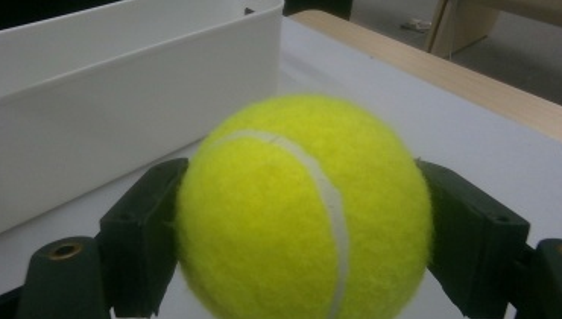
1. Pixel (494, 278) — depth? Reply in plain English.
From the lens, pixel (494, 278) is about 7.1 centimeters away.
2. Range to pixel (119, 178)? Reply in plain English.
The camera depth at pixel (119, 178) is 24.9 centimeters.
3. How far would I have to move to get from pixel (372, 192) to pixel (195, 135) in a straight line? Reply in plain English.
As the crow flies, pixel (372, 192) to pixel (195, 135) is 22.0 centimeters.
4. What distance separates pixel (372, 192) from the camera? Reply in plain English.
Along the camera's viewing axis, pixel (372, 192) is 7.0 centimeters out.
